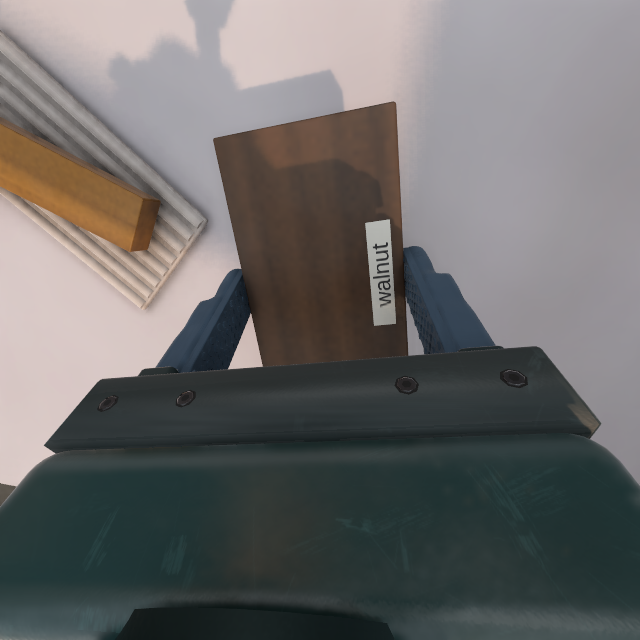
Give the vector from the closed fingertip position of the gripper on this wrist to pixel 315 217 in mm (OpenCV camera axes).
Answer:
(-4, -23, -20)

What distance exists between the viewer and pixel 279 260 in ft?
0.454

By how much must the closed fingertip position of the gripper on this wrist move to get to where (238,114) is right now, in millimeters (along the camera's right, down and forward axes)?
(-58, -116, 41)

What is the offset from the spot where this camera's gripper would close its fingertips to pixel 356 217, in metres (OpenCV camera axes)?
(0.015, -0.023, -0.022)

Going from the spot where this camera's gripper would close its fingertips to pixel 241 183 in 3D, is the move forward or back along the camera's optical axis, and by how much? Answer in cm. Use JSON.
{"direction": "back", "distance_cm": 2.2}

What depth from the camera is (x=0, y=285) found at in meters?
0.253

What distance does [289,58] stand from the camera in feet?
0.588

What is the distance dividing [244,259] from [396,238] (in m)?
0.074

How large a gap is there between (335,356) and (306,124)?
108 millimetres

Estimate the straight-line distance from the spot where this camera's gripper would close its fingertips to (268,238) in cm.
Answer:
3.4

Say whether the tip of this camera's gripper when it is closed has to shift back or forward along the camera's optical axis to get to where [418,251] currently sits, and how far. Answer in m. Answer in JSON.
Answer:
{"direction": "back", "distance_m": 0.019}

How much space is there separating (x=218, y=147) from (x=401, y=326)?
11.9cm

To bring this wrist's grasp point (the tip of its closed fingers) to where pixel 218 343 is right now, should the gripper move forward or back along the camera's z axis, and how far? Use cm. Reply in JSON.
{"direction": "back", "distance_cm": 3.7}

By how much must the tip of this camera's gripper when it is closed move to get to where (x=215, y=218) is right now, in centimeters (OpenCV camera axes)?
(-8.2, -5.3, 6.5)

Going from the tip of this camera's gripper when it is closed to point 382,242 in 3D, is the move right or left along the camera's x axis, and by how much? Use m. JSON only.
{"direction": "right", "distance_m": 0.027}

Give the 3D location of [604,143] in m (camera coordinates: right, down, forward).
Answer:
(0.178, -0.111, 0.176)

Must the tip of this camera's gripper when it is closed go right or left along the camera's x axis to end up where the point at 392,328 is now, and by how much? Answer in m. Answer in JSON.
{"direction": "right", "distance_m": 0.035}

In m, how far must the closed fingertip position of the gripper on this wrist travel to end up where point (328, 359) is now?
0.046

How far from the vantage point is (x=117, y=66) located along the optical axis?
19.0cm

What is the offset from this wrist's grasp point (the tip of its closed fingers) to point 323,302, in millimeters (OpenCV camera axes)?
(0, 15, -8)
